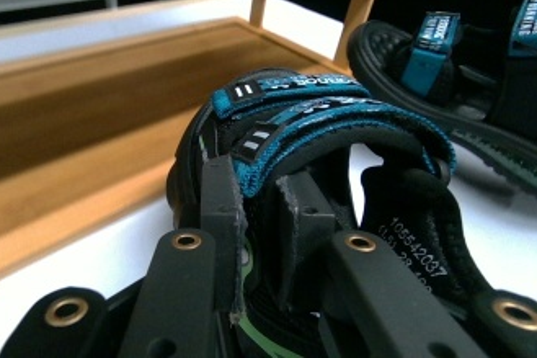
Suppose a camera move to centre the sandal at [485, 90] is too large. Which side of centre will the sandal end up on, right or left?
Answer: left
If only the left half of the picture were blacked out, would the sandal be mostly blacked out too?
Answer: no
